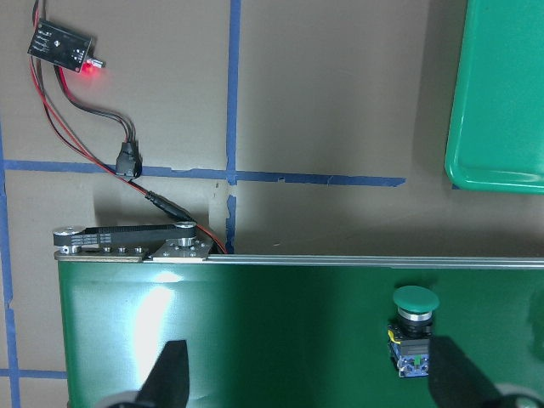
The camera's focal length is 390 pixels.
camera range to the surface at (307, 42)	39.4 cm
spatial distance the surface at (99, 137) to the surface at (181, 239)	13.8 cm
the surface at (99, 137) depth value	40.3 cm
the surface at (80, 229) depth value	36.2 cm
